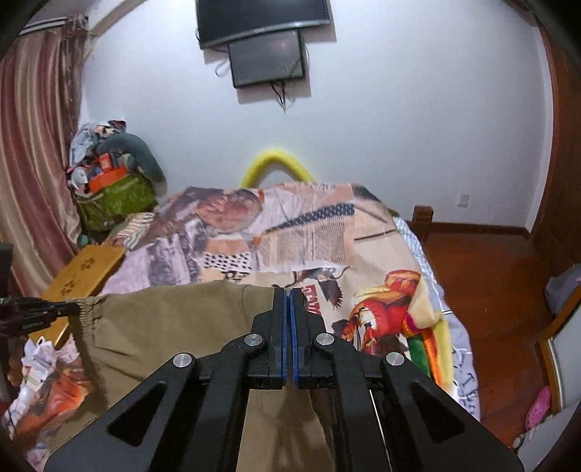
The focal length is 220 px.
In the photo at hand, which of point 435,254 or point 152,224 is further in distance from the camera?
point 435,254

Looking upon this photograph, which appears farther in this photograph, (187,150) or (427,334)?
(187,150)

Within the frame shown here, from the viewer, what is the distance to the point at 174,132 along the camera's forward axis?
1277mm

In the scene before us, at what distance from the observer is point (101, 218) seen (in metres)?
1.221

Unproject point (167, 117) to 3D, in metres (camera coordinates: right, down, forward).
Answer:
(-0.797, -0.852, 1.215)

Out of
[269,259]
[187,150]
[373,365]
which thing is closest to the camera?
[373,365]

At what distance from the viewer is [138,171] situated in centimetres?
134.9

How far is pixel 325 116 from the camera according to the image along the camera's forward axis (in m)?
1.110

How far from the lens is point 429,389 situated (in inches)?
1.86

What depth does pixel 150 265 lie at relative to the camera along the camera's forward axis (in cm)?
53.4

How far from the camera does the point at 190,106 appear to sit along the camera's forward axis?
1165 millimetres

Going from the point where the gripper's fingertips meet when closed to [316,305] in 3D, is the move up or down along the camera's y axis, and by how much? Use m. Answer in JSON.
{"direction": "down", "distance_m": 0.076}

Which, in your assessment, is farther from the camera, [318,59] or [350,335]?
[318,59]

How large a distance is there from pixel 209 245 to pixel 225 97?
104.6 centimetres

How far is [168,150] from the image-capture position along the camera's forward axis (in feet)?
4.466

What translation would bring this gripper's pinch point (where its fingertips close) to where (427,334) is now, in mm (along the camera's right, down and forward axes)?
(215, 103, 135)

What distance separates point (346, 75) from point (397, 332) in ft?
4.081

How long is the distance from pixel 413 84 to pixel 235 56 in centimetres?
100.1

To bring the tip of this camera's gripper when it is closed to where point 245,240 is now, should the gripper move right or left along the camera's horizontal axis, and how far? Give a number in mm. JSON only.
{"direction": "left", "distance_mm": 97}

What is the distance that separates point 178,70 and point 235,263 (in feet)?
4.521

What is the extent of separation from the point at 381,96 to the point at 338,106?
26.1 centimetres

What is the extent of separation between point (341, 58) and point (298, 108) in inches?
15.72

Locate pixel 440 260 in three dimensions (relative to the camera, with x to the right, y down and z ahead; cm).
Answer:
(97.4, 11.9, 114.4)

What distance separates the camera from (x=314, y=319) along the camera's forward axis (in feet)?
0.314

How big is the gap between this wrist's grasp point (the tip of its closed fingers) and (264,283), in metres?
0.307

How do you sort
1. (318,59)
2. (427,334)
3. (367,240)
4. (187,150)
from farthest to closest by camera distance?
(187,150)
(318,59)
(367,240)
(427,334)

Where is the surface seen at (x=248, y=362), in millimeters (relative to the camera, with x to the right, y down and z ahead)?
(-13, 43, 71)
